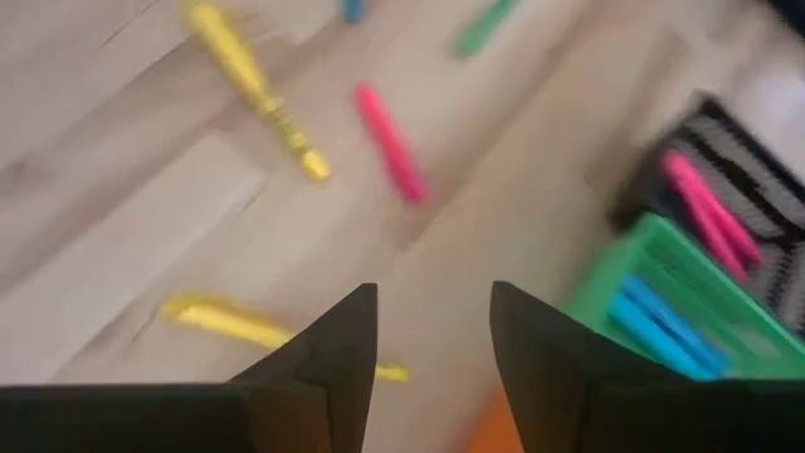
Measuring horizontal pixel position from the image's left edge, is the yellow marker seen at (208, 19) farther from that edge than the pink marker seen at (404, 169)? no
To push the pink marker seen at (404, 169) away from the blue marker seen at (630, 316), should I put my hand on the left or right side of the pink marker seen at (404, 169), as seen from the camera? right
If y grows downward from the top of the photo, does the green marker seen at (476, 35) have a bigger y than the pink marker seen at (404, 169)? no
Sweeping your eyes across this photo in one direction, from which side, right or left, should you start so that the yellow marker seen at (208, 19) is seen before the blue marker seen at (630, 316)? left
